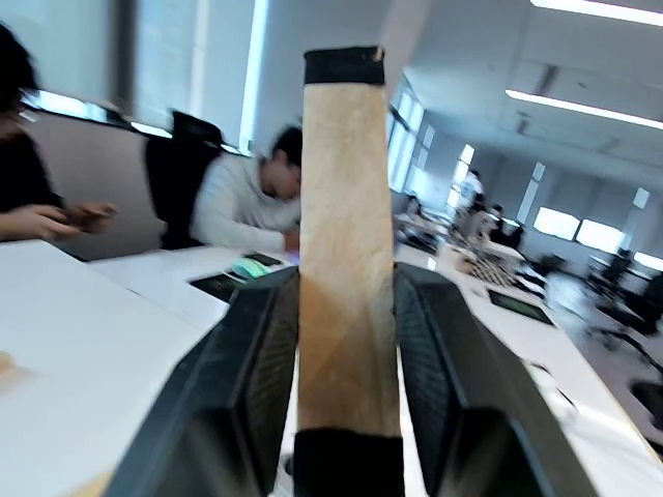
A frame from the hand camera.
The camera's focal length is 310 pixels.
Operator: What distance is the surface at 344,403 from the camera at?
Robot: 8.4 centimeters from the camera.
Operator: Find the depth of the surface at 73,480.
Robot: It's roughly 28.9 centimeters from the lens.
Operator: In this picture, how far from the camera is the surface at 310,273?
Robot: Somewhere near 9.1 centimeters.
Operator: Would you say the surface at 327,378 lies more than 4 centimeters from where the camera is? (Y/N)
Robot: Y.
